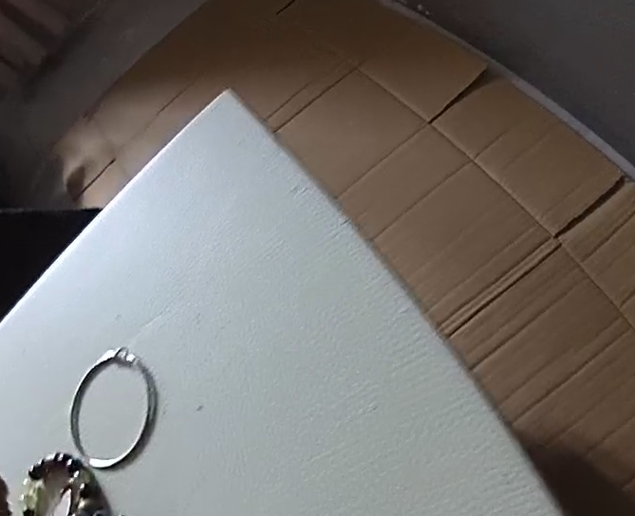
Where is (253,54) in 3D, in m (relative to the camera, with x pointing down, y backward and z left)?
(-0.378, -1.028, 0.101)

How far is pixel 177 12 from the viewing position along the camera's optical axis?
1.228 meters

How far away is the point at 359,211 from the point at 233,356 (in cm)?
57.1

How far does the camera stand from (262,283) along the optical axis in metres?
0.223

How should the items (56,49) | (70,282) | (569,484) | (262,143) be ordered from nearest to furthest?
(262,143) → (70,282) → (569,484) → (56,49)

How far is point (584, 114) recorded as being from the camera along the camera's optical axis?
0.662 meters

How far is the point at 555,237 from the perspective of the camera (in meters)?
0.639

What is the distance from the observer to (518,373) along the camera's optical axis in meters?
0.588

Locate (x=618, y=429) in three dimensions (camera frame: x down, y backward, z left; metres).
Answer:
(0.149, -0.517, -0.309)

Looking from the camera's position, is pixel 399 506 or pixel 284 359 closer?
pixel 399 506

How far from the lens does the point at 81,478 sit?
220 mm

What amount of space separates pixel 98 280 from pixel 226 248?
0.077 metres

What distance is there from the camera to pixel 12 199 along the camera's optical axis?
1.215 m

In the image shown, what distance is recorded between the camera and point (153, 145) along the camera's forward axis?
1.039m

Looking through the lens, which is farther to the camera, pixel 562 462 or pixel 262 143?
pixel 562 462

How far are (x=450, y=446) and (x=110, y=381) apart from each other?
151 millimetres

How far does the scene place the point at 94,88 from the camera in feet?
4.100

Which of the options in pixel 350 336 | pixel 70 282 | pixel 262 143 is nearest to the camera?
pixel 350 336

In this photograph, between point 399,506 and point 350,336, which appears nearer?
point 399,506

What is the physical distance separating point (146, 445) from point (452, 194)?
0.580 m

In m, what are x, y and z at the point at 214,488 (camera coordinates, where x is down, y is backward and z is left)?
(0.082, -0.195, 0.036)

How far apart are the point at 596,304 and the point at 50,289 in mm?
534
